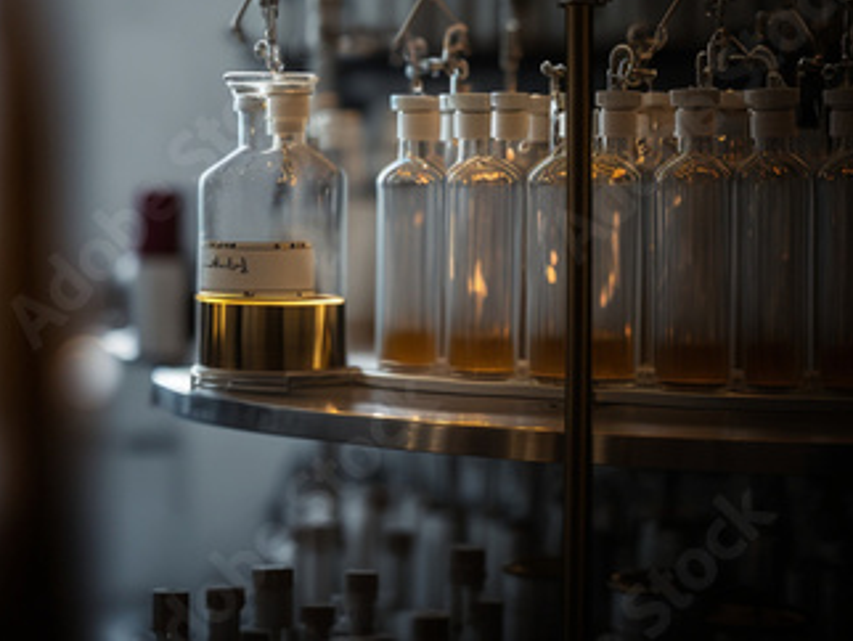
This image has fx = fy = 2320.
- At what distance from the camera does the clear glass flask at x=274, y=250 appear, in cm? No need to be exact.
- about 116 cm
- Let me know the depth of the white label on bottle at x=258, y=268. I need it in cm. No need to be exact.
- about 116 cm
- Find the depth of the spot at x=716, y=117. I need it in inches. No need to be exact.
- about 44 in
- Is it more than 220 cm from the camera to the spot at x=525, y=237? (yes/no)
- no
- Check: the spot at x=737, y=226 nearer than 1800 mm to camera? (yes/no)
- yes
